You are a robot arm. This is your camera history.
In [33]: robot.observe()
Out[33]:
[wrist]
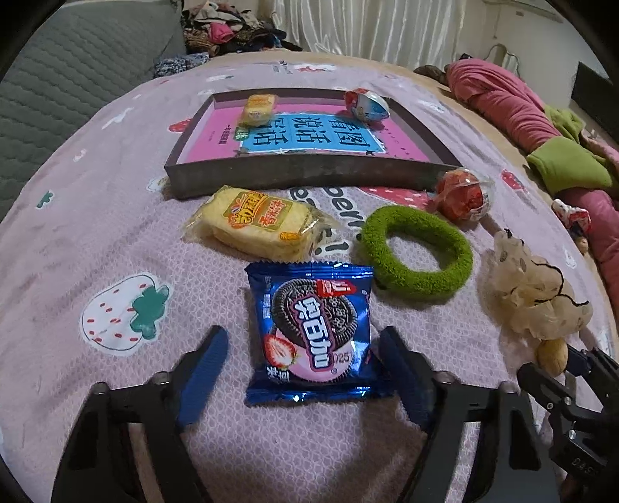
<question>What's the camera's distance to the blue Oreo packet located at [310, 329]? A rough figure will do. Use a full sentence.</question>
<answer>The range from the camera to the blue Oreo packet located at [310, 329] is 4 in.</answer>
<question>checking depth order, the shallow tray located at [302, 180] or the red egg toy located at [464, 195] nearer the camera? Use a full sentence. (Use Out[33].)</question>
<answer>Comparing how far the shallow tray located at [302, 180] and the red egg toy located at [464, 195] are from the camera, the nearer is the red egg toy.</answer>
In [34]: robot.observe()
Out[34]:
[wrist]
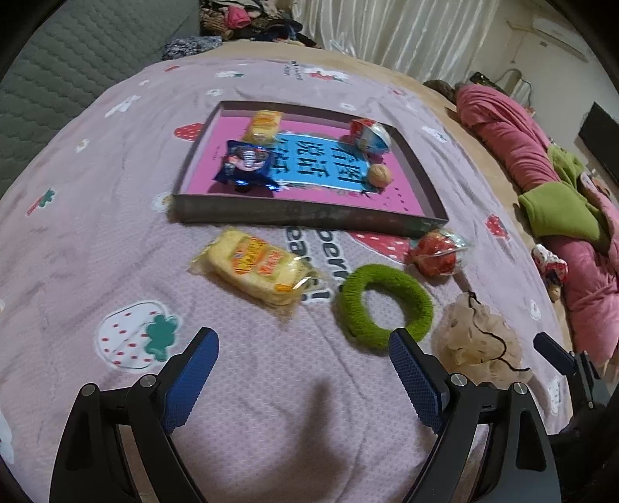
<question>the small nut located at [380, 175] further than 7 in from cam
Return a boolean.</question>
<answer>true</answer>
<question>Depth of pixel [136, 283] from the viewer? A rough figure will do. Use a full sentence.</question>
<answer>By my estimate, pixel [136, 283] is 6 in from the camera.</answer>
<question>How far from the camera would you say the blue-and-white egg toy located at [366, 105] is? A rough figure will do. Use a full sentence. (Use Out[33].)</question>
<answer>The camera is separated from the blue-and-white egg toy located at [366, 105] by 11 in.</answer>
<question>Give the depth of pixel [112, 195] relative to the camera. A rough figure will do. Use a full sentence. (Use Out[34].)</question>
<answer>Pixel [112, 195] has a depth from the camera of 8 in.</answer>
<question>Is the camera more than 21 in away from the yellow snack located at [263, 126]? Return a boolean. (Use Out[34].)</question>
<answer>false</answer>
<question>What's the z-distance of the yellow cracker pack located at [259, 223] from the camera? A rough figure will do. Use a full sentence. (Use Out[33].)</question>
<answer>The estimated depth of the yellow cracker pack located at [259, 223] from the camera is 6 in.</answer>
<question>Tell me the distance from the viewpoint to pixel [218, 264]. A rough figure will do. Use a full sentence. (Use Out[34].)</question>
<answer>Measured from the camera, pixel [218, 264] is 7 in away.</answer>
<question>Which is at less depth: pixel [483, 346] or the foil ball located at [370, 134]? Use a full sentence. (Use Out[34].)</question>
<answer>Depth-wise, of pixel [483, 346] and the foil ball located at [370, 134], the nearer is pixel [483, 346].</answer>
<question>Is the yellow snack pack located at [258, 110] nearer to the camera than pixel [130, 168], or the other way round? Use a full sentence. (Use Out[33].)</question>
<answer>Pixel [130, 168] and the yellow snack pack located at [258, 110] differ in depth, and the closer of them is pixel [130, 168].</answer>
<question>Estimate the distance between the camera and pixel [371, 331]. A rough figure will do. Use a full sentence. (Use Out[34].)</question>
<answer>Measured from the camera, pixel [371, 331] is 6 in away.</answer>
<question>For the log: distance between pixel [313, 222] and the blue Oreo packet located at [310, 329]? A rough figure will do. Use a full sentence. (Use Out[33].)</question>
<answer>Measured point to point, pixel [313, 222] and the blue Oreo packet located at [310, 329] are 3 in apart.</answer>
